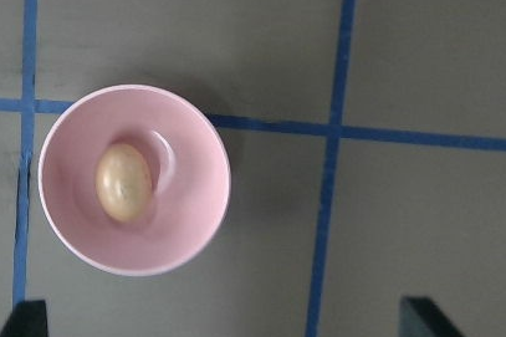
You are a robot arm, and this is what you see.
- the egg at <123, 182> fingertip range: 29.4 centimeters.
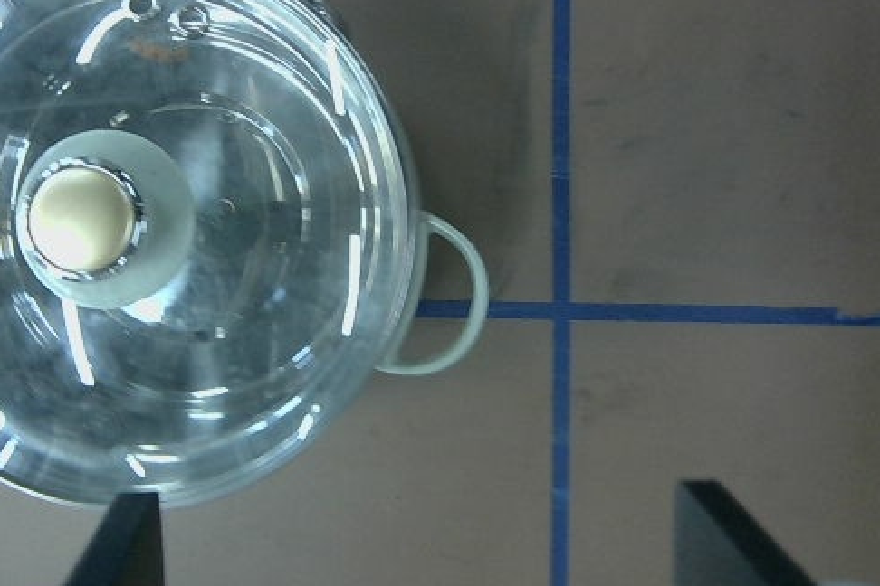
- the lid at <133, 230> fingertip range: 17.3 centimeters.
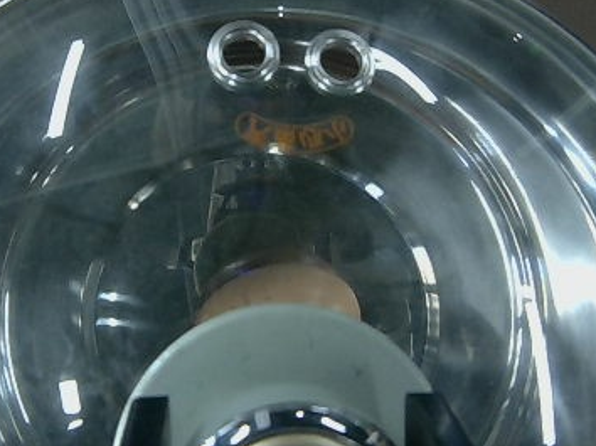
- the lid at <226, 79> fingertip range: 11.5 centimeters.
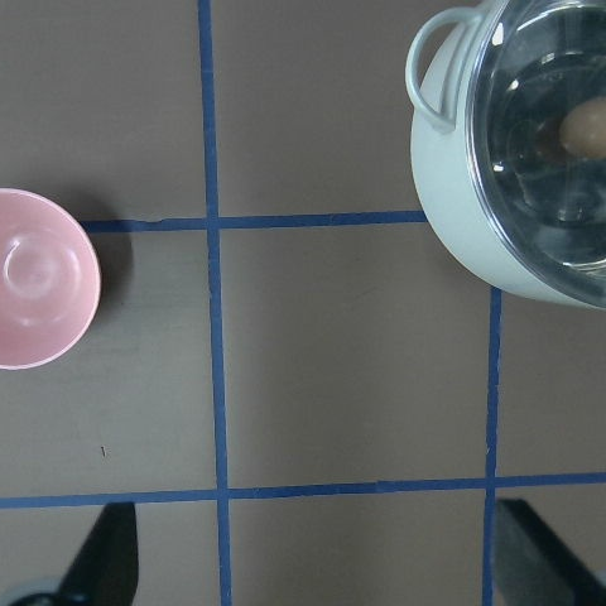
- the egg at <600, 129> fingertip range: 37.8 centimeters.
